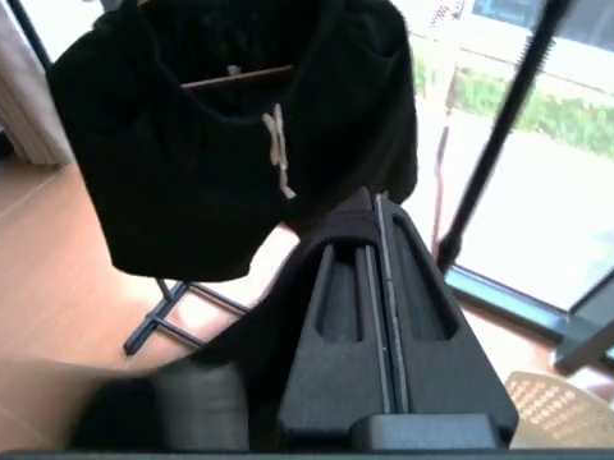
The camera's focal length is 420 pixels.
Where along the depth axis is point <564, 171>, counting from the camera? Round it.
98 cm
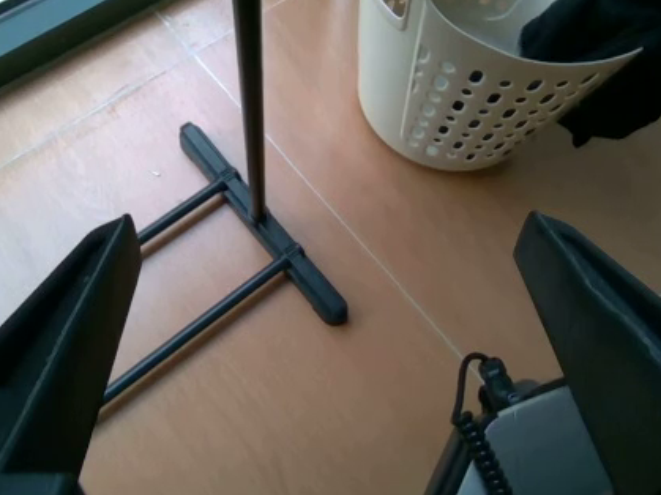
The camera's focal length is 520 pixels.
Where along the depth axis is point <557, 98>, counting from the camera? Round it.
65 cm
